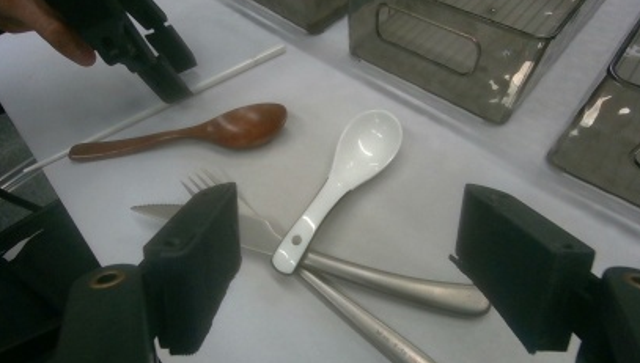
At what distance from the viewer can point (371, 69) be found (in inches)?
11.92

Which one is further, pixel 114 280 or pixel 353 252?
pixel 353 252

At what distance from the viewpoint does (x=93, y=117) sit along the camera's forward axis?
12.00 inches

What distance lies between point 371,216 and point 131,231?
16.9 centimetres

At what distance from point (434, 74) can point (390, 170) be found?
0.277 ft

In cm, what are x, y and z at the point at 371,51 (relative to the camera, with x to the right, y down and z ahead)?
(4.4, -11.2, 29.2)

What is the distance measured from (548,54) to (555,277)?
0.677ft

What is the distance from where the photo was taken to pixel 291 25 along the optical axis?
13.70 inches

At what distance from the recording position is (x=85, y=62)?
0.807 feet

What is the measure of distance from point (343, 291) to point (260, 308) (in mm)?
51

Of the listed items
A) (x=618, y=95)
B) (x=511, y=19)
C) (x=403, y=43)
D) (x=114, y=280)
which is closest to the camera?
(x=114, y=280)

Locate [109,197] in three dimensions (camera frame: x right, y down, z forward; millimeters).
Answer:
(-160, 12, 257)

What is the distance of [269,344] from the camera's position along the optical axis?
0.193 meters

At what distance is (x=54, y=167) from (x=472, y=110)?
1.110ft

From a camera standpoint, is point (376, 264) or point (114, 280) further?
point (376, 264)

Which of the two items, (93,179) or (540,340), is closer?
(540,340)

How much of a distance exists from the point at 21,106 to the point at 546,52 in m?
0.439

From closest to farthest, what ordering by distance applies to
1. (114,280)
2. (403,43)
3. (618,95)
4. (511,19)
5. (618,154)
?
(114,280)
(618,95)
(618,154)
(403,43)
(511,19)

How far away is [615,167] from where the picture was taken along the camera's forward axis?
0.669ft

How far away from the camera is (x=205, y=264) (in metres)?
0.073

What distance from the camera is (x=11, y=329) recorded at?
231 millimetres

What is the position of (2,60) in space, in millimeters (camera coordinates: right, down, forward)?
(-342, -130, 362)

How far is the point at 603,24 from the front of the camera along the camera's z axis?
0.306m
